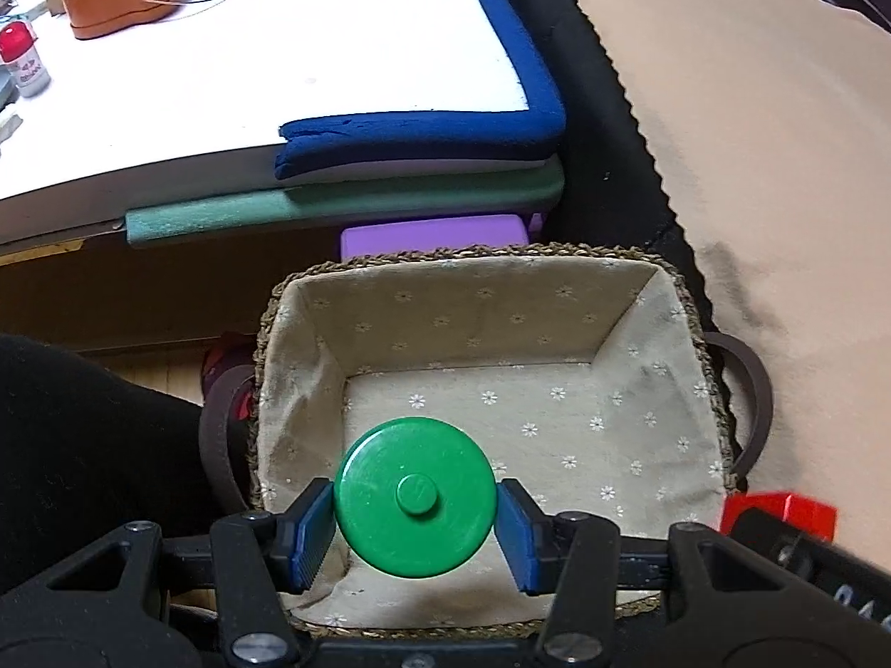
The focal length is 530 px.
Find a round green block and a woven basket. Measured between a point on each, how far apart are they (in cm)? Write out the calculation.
Round green block: at (414, 499), depth ≈ 13.0 cm
Woven basket: at (704, 374), depth ≈ 25.3 cm
Gap in the image plane ≈ 15.4 cm
Depth gap = 25.3 - 13.0 = 12.3 cm
Distance = √(gap in the image plane² + depth gap²) = √(15.4² + 12.3²) = 19.7 cm
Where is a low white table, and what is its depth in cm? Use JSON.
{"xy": [272, 46], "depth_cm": 39.4}
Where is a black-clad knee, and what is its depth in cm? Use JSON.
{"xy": [3, 457], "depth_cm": 9.8}
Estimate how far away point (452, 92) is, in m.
0.372
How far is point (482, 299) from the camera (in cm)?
29.3
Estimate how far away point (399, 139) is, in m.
0.349
